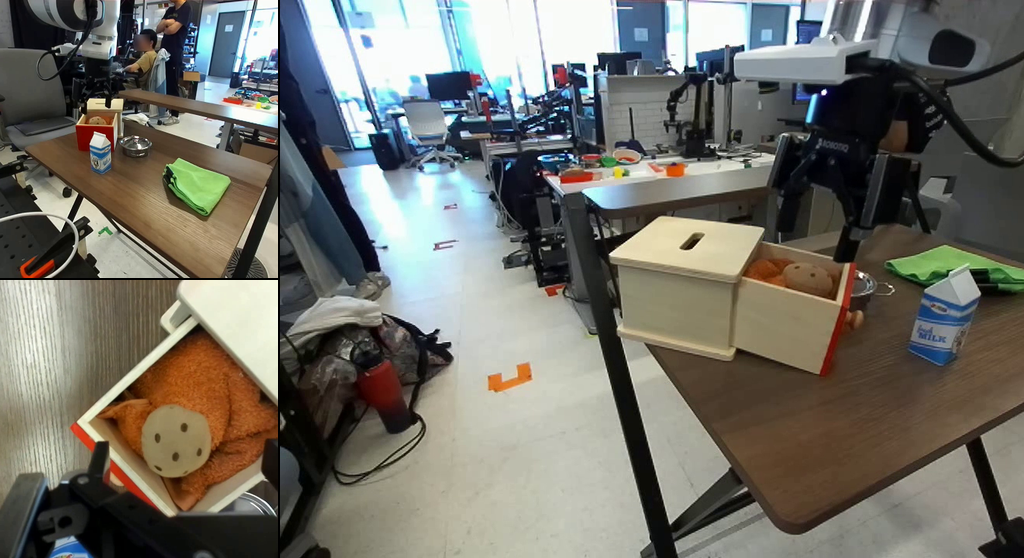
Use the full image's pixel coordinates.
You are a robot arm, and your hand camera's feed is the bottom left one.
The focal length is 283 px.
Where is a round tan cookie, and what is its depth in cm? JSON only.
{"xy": [176, 440], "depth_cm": 20.0}
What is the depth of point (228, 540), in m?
0.084
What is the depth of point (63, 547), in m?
0.263
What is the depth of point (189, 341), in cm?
20.7
